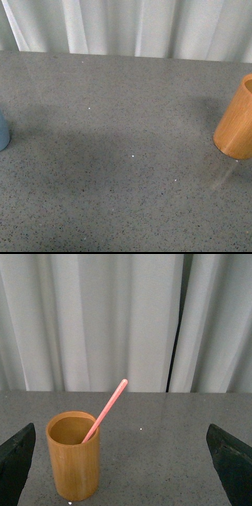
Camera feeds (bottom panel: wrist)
1. Please tell me the depth of the chopstick at 106,410 as seen from the camera.
About 29.8 cm
2. How far is the holder at 73,459 from the end effector fingertips?
About 21.7 cm
